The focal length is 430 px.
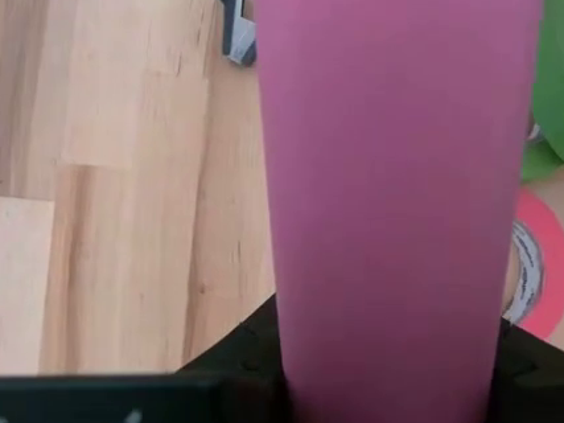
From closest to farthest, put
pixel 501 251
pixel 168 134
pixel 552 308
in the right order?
pixel 501 251 → pixel 552 308 → pixel 168 134

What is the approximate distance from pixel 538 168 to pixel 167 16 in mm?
256

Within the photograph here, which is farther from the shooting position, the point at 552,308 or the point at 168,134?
the point at 168,134

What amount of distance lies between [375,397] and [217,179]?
0.792 ft

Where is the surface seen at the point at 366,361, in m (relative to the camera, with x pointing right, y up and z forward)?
(0.012, -0.021, 0.060)

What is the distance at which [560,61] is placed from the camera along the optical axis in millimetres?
202

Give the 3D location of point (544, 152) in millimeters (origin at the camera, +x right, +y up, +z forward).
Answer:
(151, 34, 231)

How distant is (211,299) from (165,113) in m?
0.128

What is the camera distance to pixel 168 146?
294 mm

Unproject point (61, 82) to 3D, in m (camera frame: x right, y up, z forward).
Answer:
(-0.146, 0.086, 0.301)

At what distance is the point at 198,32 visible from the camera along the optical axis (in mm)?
296

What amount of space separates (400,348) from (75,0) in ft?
1.085

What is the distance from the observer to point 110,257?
0.293 meters

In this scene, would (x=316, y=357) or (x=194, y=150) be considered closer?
(x=316, y=357)

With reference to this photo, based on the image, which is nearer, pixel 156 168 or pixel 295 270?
pixel 295 270

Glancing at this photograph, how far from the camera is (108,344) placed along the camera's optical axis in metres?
0.291

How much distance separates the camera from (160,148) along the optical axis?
0.965ft

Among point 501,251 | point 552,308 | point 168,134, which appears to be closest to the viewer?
point 501,251

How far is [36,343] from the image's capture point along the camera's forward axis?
0.294m

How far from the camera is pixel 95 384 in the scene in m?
0.036

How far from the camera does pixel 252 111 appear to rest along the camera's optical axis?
291 mm

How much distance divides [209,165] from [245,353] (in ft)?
0.774

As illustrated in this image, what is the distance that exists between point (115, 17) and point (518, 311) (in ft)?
1.079
